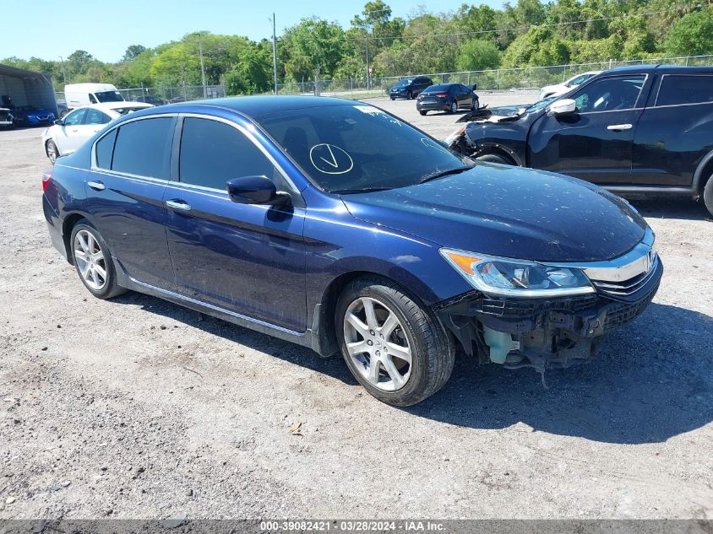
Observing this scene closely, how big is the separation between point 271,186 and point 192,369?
1446 mm

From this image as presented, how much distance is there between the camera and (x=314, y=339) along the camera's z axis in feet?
12.4

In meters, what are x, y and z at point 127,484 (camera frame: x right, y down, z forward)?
(-1.13, 1.07, 3.07)

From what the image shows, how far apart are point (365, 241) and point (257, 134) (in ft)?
3.90

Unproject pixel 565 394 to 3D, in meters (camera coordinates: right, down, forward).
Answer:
(1.23, 0.75, 3.66)

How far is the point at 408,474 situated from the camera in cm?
303

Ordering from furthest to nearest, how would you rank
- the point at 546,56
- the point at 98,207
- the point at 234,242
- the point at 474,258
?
the point at 546,56 → the point at 98,207 → the point at 234,242 → the point at 474,258

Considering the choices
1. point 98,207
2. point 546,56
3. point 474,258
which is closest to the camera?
point 474,258

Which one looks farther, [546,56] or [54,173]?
[546,56]

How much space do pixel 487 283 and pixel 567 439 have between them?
3.07 ft

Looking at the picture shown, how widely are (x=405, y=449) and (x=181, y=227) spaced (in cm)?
224

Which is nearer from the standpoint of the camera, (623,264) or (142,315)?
(623,264)

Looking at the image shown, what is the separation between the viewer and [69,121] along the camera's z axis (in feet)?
49.5

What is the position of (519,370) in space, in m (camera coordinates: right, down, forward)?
(1.04, 0.66, 3.97)

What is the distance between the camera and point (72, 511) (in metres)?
2.89

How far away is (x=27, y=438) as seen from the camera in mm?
3525

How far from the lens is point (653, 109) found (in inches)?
284

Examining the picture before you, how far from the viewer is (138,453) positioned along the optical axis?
131 inches

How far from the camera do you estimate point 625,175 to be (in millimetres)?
7357

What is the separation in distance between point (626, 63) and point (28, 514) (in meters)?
47.5

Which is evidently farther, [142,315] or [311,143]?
[142,315]

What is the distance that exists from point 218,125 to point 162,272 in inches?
46.9

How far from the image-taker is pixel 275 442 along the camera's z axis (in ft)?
11.1
